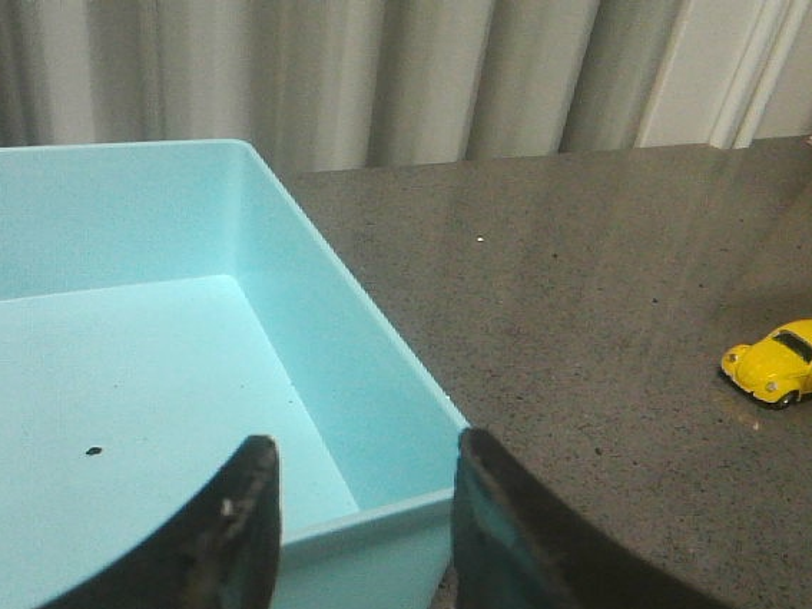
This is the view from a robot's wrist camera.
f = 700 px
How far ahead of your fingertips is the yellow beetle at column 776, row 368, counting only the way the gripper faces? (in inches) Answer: 12.8 inches
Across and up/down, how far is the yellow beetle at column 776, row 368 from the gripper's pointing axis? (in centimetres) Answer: 27.5 centimetres to the right, 12.6 centimetres down
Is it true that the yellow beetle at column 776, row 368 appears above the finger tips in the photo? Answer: yes
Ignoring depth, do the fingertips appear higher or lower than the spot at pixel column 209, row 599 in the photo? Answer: higher
